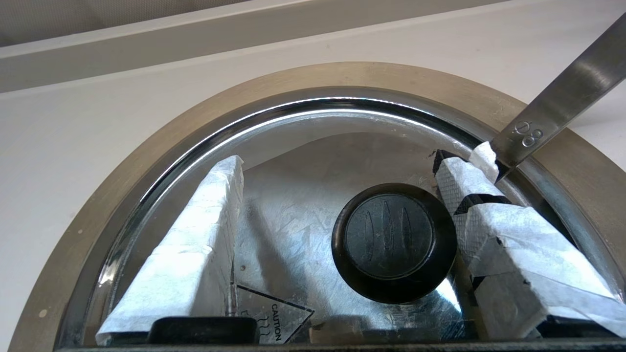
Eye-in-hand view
Not the pixel distance, the real one: how far is point x=308, y=108 from point x=264, y=121 in cm? No need to be exact.
Around 3 centimeters.
How far from the camera would you say point x=308, y=108 is in cm? No need to be exact.
Close to 20 centimeters.
Depth to point x=264, y=121, please. (Unit: cm) No need to be exact.
I'd say 19 centimeters.
What's the z-distance of point x=329, y=98 from the camera in cm? No need to be exact.
It's roughly 19 centimeters from the lens.
